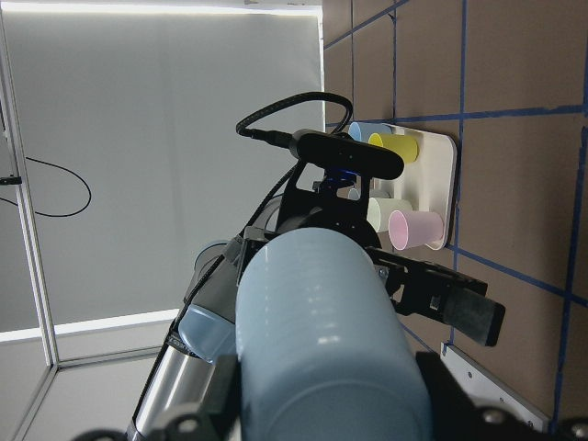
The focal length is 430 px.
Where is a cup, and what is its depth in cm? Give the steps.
Position in the image: (411, 229)
Endpoints: (389, 230), (443, 230)
Size in pixels = 443 - 389 = 54 px
Physical size ≈ 10.3 cm
Distance from the camera = focal length × physical size / size in pixels = 430 × 10.3 / 54 = 82.0 cm
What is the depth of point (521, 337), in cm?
64.9
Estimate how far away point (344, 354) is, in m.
0.125
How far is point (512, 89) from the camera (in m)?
0.618
